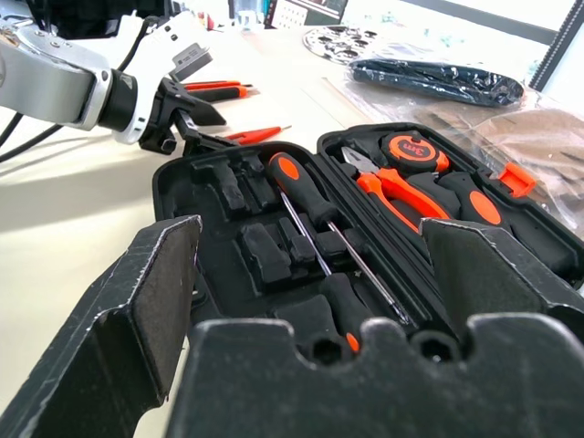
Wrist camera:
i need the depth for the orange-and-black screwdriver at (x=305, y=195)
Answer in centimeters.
approximately 28.4 cm
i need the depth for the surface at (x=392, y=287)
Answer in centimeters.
approximately 23.6 cm
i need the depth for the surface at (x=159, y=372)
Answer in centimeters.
approximately 6.6 cm
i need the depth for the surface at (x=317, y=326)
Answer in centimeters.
approximately 20.5 cm
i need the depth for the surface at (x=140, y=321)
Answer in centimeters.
approximately 6.0 cm
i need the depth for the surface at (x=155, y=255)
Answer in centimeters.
approximately 6.8 cm
